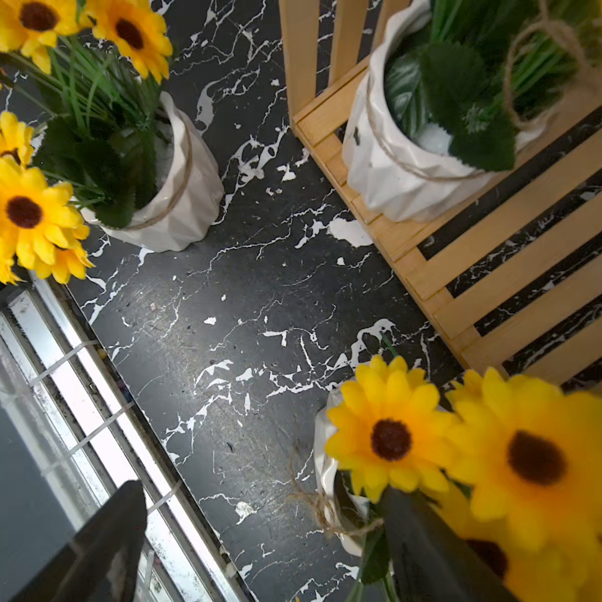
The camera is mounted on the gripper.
Q: Forward gap along the tool axis between gripper tips and the pot at 172,222, in centimeters? No need to be exact. Reply in plain English.
A: 15 centimeters or so.
Q: Say the move that gets the fingers lined up with the pot at 172,222. (Unit: centimeters) No need to be exact. Reply in plain English.
A: 6 centimeters left and 4 centimeters up, roughly.
